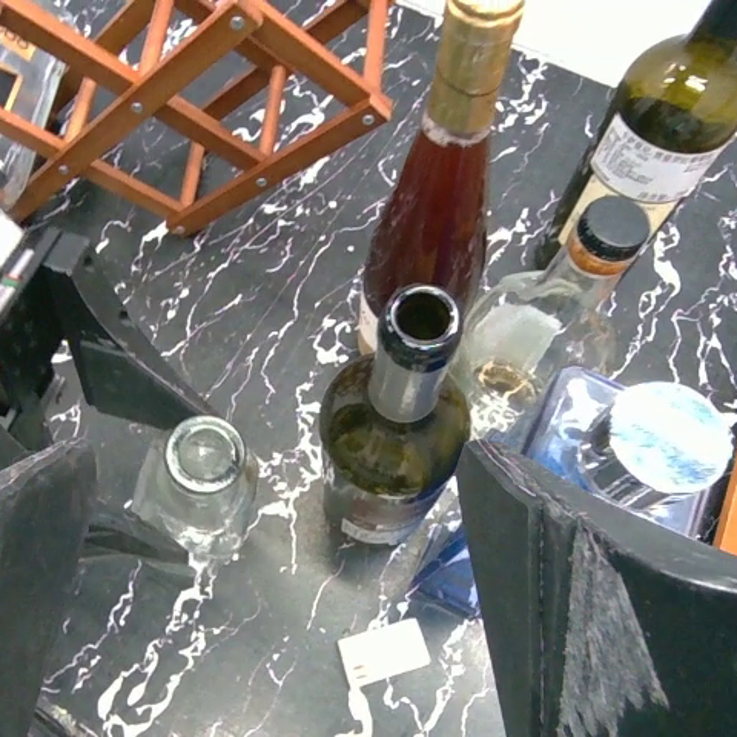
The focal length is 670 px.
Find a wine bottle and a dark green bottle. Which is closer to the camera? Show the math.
Wine bottle: at (395, 413), depth ≈ 27.8 cm
Dark green bottle: at (679, 103), depth ≈ 37.6 cm
Compare the depths: 27.8 < 37.6
Closer: wine bottle
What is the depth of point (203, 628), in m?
0.462
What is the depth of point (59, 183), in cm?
52.7
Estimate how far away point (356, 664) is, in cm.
43.8
